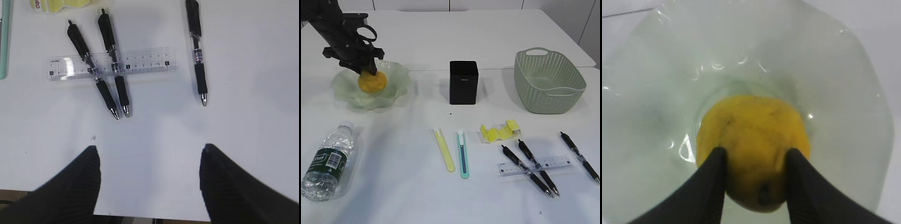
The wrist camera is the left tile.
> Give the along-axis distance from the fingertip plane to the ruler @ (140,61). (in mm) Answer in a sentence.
For the fingertips to be even with the ruler @ (140,61), the arm must advance 192 millimeters.
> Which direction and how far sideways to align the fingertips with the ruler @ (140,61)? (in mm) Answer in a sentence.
Measured left/right from the fingertips, the ruler @ (140,61) sits 7 millimeters to the left.
